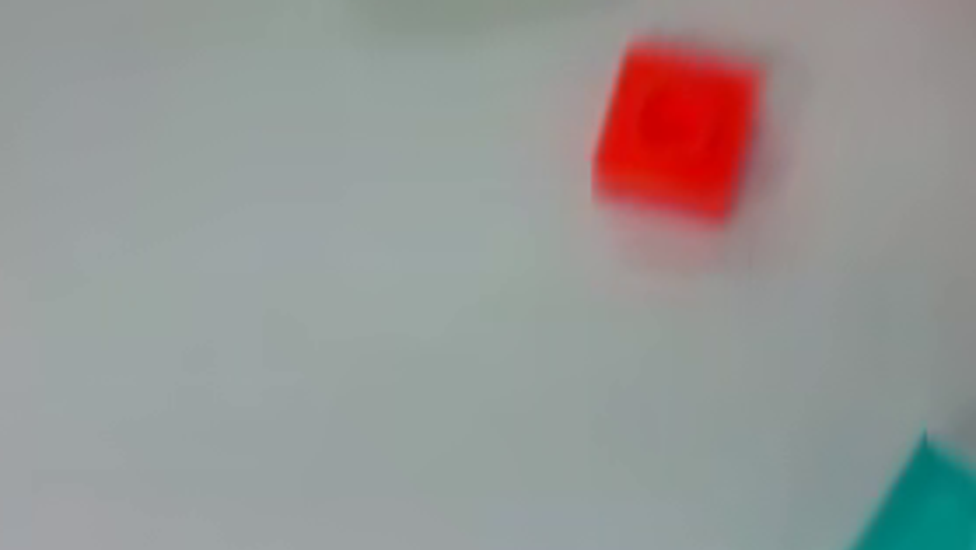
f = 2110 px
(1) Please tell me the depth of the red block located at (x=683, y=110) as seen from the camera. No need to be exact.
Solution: Its depth is about 24 cm.
